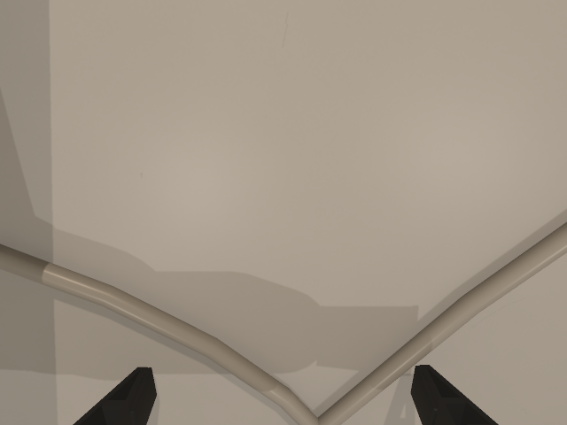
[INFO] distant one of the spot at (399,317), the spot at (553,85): The spot at (399,317)
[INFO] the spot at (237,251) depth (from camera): 11.6 centimeters
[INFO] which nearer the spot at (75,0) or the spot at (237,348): The spot at (75,0)
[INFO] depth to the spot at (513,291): 12.1 centimeters
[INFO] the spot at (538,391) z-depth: 13.8 centimeters
